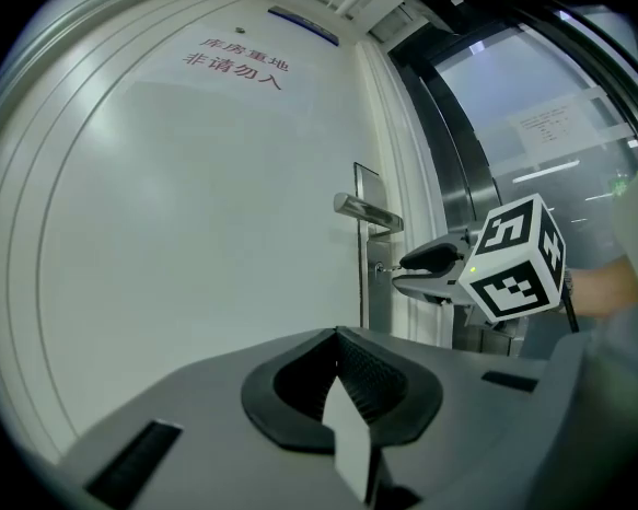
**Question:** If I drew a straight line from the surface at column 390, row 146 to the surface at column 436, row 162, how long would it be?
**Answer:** 0.361 m

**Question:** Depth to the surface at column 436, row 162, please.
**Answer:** 0.513 m

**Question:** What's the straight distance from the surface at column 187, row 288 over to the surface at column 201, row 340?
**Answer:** 0.057 m

